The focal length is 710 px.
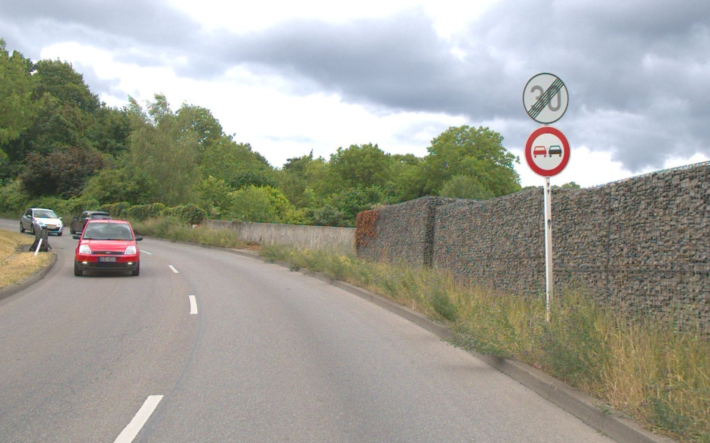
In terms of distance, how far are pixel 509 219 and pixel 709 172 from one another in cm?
513

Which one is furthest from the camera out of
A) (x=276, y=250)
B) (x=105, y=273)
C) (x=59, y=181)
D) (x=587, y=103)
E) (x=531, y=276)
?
(x=59, y=181)

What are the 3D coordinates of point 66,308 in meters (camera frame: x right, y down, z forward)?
(-5.15, 1.49, 12.67)

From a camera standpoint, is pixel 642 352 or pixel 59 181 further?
pixel 59 181

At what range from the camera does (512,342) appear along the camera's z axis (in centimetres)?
736

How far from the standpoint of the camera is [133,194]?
57.9m

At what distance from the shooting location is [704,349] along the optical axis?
17.2ft

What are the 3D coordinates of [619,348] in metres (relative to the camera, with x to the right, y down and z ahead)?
(2.26, 1.04, 6.11)

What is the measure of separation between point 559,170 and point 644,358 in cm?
328

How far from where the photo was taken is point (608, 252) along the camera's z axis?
343 inches

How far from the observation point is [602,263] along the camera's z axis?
8773 mm

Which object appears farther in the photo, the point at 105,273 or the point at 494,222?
the point at 105,273

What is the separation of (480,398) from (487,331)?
1.65 meters

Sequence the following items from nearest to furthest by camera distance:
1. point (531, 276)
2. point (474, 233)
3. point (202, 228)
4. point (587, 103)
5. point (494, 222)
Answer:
point (587, 103) → point (531, 276) → point (494, 222) → point (474, 233) → point (202, 228)

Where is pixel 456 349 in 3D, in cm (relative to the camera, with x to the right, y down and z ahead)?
(126, 152, 882)

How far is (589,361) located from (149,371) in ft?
14.6

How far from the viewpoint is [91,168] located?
62238mm

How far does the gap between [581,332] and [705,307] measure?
162 centimetres

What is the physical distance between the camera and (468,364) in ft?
26.1

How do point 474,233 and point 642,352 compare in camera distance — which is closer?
point 642,352

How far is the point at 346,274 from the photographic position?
58.2 ft

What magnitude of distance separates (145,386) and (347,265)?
41.1 feet

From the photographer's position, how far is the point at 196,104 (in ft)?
201
